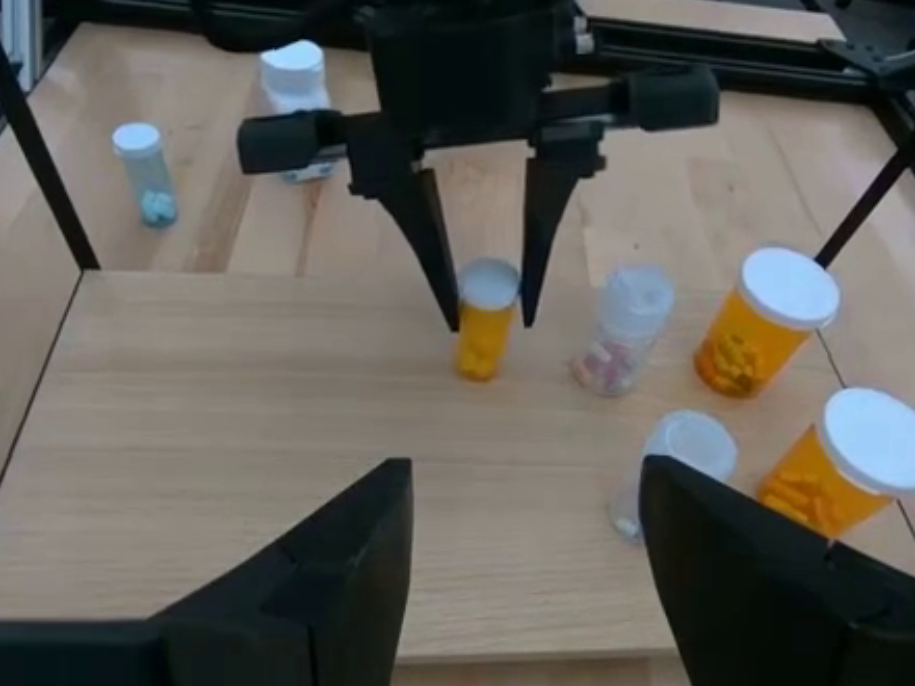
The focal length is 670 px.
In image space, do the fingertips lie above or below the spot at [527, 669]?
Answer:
Above.
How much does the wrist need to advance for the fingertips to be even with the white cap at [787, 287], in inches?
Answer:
7.9 in.
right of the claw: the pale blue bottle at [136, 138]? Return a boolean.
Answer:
False
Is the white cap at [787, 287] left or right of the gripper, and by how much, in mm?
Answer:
Right 136 mm.
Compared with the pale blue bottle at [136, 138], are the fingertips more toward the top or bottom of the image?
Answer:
Bottom.
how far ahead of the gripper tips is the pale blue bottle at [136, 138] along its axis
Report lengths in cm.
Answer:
32.2 cm.
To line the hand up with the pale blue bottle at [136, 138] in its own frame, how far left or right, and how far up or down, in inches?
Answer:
Left 8.0 in, up 1.8 in.
